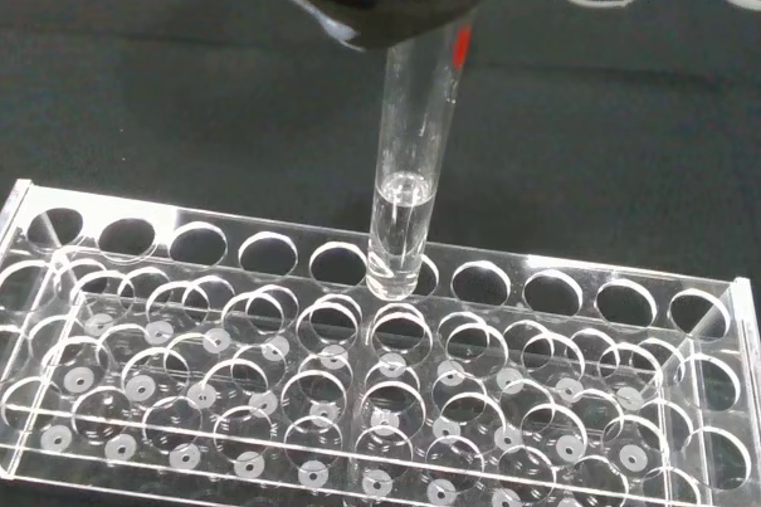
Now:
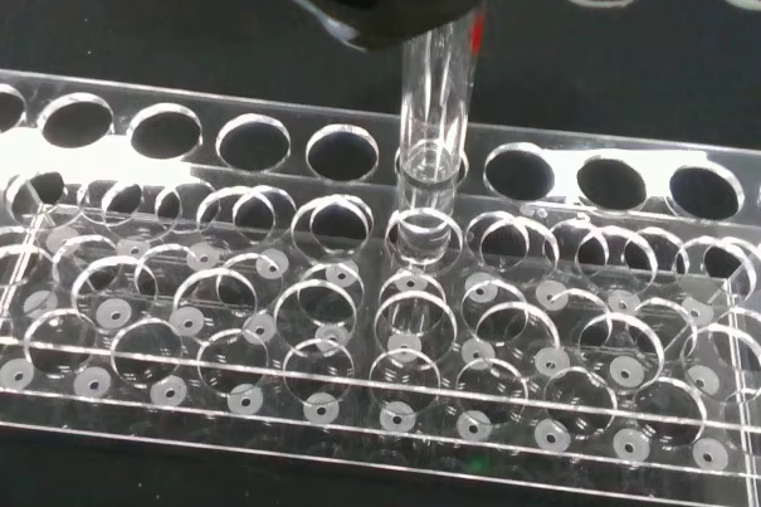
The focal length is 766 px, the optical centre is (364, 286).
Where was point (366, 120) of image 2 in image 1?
[358, 238]
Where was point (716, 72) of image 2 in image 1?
[653, 194]
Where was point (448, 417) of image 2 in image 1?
[420, 484]
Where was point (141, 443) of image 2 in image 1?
[159, 501]
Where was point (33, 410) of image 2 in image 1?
[68, 470]
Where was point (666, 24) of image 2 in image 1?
[612, 152]
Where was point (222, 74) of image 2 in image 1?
[236, 184]
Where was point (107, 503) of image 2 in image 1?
out of view
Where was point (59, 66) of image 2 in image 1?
[97, 173]
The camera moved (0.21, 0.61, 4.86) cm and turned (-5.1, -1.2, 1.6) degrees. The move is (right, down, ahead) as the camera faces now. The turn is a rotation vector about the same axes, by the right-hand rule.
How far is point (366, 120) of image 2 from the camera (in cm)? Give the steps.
Same point in image 1: (358, 238)
Lens distortion: small
Corrected for the turn = (358, 238) rotated by (5.1, 1.2, -1.6) degrees = (372, 169)
Shift in y = 169 - 120 = 49 px
Pixels from centre = 169 - 286 = -117 px
Depth = (focal length * move down - pixels from centre * move ahead) / shift = (766 * 0.61 - (-117) * 4.86) / 49 = (467.26 - (-568.62)) / 49 = 1035.88 / 49 = 21.1 cm
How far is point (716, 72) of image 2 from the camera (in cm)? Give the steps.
Same point in image 1: (653, 194)
Lens distortion: small
Corrected for the turn = (653, 194) rotated by (5.1, 1.2, -1.6) degrees = (672, 114)
Shift in x = 672 - 716 = -44 px
Pixels from centre = 672 - 364 = 308 px
Depth = (focal length * move right - pixels from centre * move ahead) / shift = (766 * 0.21 - 308 * 4.86) / (-44) = (160.86 - 1496.88) / (-44) = -1336.02 / (-44) = 30.4 cm
